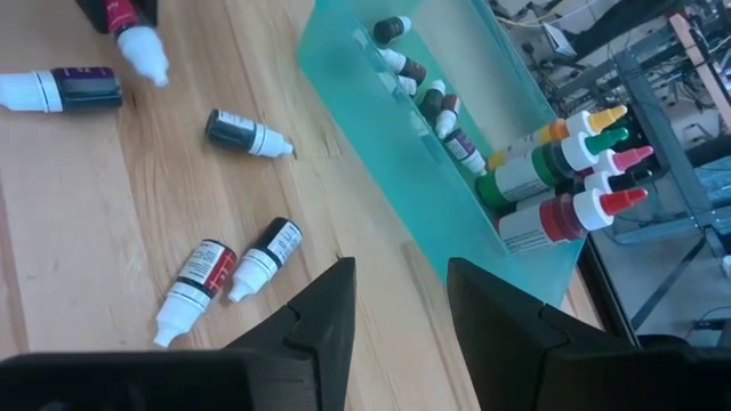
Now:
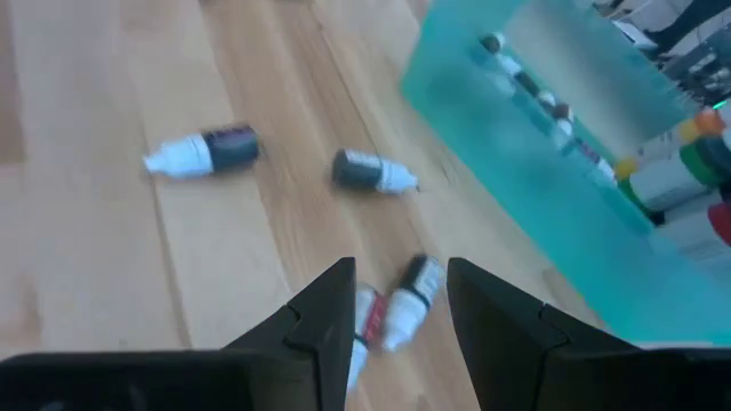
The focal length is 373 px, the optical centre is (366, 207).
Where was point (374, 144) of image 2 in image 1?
[256, 106]
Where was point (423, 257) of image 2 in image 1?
[283, 221]
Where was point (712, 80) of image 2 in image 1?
[612, 94]
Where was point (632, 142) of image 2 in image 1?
[509, 138]
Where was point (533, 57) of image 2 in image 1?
[439, 46]
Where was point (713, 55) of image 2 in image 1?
[616, 71]
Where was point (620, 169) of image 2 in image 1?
[493, 161]
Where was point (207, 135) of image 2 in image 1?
[57, 72]
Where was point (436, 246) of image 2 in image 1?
[303, 212]
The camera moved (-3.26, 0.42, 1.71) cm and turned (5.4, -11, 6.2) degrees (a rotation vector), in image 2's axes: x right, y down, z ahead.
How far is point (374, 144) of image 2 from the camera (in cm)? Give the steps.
In image 1: (256, 106)
Lens distortion: small
Corrected for the turn = (256, 106) rotated by (-5.4, 11, -6.2) degrees = (324, 154)
Shift in x = 324 - 374 = -50 px
Pixels from centre = 324 - 366 = -42 px
Depth = (focal length · move right - pixels from centre · move ahead) / shift = (373 · (-3.26) - (-42) · 1.71) / (-50) = (-1215.98 - (-71.82)) / (-50) = -1144.16 / (-50) = 22.9 cm
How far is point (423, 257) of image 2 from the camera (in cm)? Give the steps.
In image 1: (283, 221)
Lens distortion: small
Corrected for the turn = (283, 221) rotated by (-5.4, 11, -6.2) degrees = (359, 261)
Shift in x = 359 - 423 = -64 px
Pixels from centre = 359 - 366 = -7 px
Depth = (focal length · move right - pixels from centre · move ahead) / shift = (373 · (-3.26) - (-7) · 1.71) / (-64) = (-1215.98 - (-11.97)) / (-64) = -1204.01 / (-64) = 18.8 cm
